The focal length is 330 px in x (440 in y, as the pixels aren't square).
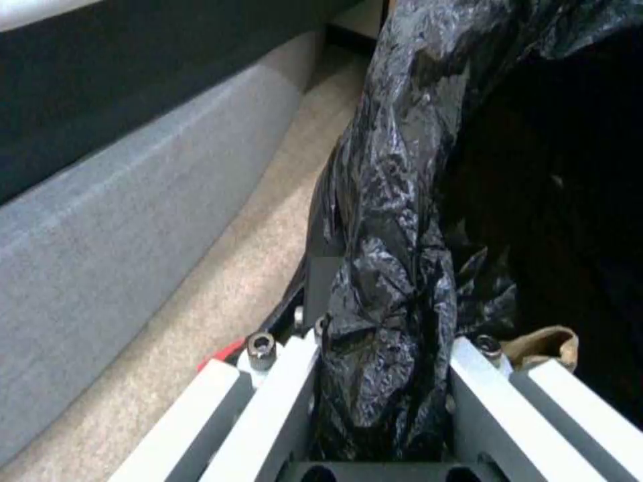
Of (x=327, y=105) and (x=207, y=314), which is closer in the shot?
(x=207, y=314)

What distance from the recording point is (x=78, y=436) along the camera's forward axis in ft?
1.184

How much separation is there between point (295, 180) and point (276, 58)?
172mm

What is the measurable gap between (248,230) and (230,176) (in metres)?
0.076

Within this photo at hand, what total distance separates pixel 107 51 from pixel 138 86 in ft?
0.155

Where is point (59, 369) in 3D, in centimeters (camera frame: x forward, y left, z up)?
(35.3, 28.5, -10.3)

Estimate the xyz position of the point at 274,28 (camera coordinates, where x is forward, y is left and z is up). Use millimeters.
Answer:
(522, 77, 258)

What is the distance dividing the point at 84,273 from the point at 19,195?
3.09 inches

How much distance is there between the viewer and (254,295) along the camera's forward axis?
488 mm

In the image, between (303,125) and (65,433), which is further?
(303,125)

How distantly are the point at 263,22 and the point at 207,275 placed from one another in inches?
11.82

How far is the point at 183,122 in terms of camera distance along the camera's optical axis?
1.355 ft

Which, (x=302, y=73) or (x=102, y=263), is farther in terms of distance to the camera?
(x=302, y=73)

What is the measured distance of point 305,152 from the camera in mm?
714

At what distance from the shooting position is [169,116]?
406 mm

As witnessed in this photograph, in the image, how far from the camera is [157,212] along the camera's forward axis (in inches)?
16.13

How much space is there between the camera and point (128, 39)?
325 millimetres

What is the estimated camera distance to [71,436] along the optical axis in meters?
0.360

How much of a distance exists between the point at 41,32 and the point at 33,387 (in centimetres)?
25.9

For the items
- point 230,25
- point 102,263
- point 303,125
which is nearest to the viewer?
point 102,263

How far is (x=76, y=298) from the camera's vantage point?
34.6cm

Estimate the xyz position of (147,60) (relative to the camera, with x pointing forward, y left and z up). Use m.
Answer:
(0.354, 0.191, 0.149)

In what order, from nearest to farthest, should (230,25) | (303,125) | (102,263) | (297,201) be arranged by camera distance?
1. (102,263)
2. (230,25)
3. (297,201)
4. (303,125)
